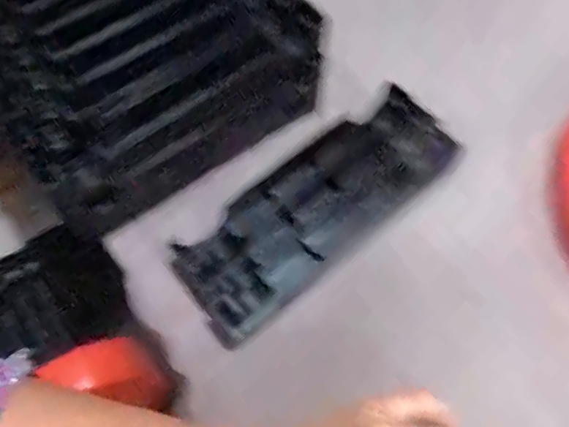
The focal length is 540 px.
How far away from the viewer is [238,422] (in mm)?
299

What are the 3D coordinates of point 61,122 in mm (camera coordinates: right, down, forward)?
(-399, -163, 961)

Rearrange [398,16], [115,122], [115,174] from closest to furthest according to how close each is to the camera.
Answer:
[398,16]
[115,122]
[115,174]

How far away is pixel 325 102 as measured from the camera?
39.2 cm

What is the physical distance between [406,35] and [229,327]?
0.973 ft

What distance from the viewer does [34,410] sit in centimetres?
26.4

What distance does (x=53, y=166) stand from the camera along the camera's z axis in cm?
102.2

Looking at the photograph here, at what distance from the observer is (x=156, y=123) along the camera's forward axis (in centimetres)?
105.6

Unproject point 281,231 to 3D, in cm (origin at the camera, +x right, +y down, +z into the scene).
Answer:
(-0.2, 1.2, 35.2)

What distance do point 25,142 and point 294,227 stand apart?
761 mm

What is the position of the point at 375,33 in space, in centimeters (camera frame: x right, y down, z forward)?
(7.7, -15.2, 45.3)

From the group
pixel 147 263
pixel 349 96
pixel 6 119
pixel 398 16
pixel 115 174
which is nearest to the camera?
pixel 147 263

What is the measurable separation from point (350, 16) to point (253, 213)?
21.0cm

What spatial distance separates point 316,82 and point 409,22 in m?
0.15

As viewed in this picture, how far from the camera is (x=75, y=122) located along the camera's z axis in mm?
979

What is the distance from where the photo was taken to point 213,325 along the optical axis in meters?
0.33

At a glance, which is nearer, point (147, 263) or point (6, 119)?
point (147, 263)

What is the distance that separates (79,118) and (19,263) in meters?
0.38

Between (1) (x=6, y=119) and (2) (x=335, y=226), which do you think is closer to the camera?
(2) (x=335, y=226)

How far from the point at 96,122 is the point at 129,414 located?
2.684ft

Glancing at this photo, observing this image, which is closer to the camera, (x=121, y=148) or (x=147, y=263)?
(x=147, y=263)

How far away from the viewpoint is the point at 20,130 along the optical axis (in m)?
0.92

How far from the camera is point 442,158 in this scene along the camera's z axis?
1.197ft
